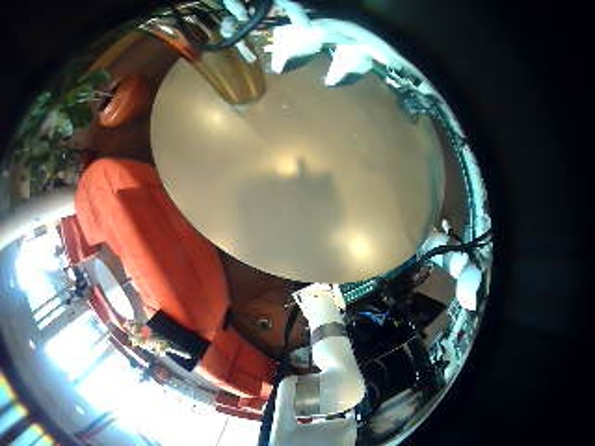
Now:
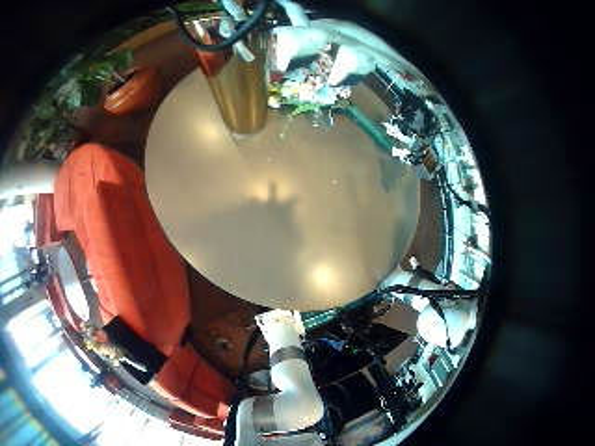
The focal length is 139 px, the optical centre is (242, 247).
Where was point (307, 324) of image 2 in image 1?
[348, 297]
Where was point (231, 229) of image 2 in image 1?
[255, 205]
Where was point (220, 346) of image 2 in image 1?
[261, 326]
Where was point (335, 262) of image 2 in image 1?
[372, 227]
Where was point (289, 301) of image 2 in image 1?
[328, 274]
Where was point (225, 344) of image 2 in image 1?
[266, 323]
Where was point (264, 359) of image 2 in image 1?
[305, 336]
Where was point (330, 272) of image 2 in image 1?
[366, 239]
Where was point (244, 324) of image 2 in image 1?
[283, 302]
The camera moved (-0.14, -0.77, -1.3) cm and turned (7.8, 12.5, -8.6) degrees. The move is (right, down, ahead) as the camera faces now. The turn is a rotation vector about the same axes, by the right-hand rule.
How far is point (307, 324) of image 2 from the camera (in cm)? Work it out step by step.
Match in image 1: (348, 297)
Lens distortion: too large to triangulate
Depth ≈ 41.1 cm
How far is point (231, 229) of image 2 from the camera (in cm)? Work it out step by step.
Match in image 1: (255, 205)
Lens distortion: small
Without the rotation = (255, 205) rotated by (-7.8, -12.5, 8.6) degrees = (229, 225)
Disparity in y = 225 - 229 = -4 px, too small to triangulate
Depth ≈ 30.9 cm
